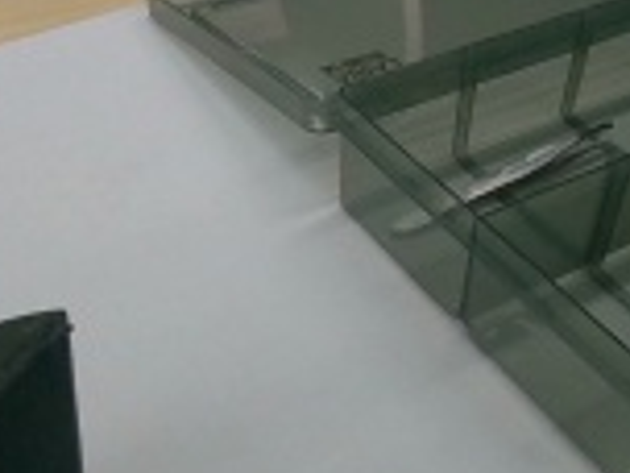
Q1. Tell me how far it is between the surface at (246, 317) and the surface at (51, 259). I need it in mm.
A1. It comes to 62mm.

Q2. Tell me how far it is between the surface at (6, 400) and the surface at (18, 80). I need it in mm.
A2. It comes to 276mm.

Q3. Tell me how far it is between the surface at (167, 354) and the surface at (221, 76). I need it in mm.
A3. It comes to 137mm.

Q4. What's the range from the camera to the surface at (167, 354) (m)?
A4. Approximately 0.240m.

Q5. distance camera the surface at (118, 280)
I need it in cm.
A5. Somewhere near 26.1cm.

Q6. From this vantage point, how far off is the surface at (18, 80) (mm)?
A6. It's about 338mm away.

